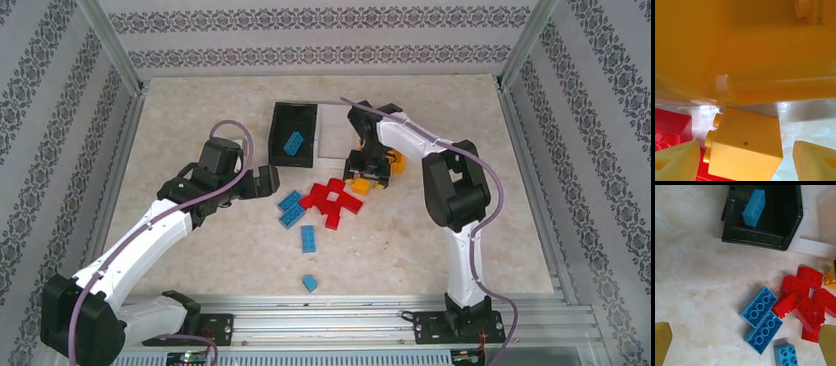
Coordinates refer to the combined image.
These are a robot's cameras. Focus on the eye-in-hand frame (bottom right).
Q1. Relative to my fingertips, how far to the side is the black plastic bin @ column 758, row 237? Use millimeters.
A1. Something like 21 mm to the right.

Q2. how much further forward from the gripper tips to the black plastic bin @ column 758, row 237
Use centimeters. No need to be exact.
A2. 18 cm from the fingertips.

